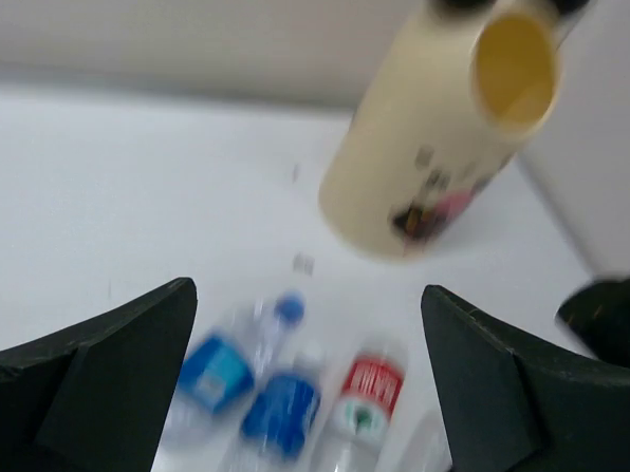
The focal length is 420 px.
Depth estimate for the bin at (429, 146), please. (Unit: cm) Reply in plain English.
As far as I can tell, the bin at (429, 146) is 45.3 cm from the camera.
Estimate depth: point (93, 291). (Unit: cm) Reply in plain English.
Seen from the camera, point (93, 291) lies at a depth of 45.4 cm.
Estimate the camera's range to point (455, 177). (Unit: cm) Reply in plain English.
The camera sees point (455, 177) at a depth of 47.4 cm.
